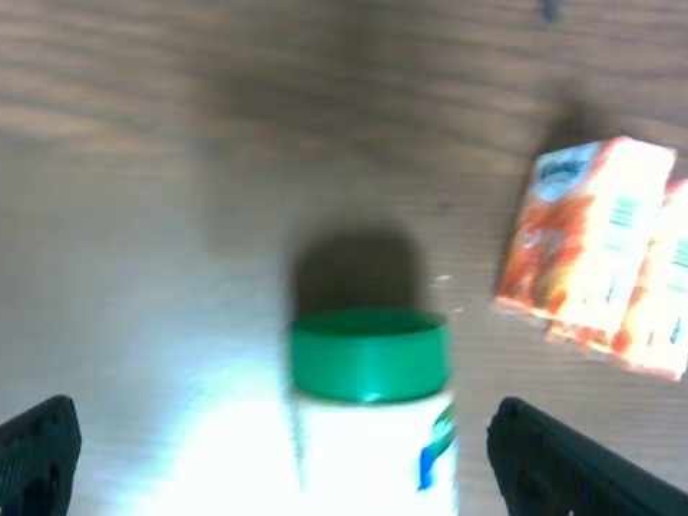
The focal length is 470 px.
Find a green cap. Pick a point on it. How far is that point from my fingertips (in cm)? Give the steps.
Where the fingertips would meet: pixel (275, 423), depth ≈ 9.5 cm
Green cap: pixel (367, 351), depth ≈ 16.2 cm
Forward = object depth − fingertip depth = 16.2 − 9.5 = 6.7 cm
Right of the fingertips ≈ 3.1 cm
Down from the fingertips ≈ -0.1 cm
Distance = √(forward² + right² + down²) = √(6.7² + 3.1² + (-0.1)²) = 7.4 cm
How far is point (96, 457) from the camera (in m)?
0.220
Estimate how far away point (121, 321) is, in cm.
21.7
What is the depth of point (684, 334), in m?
0.175
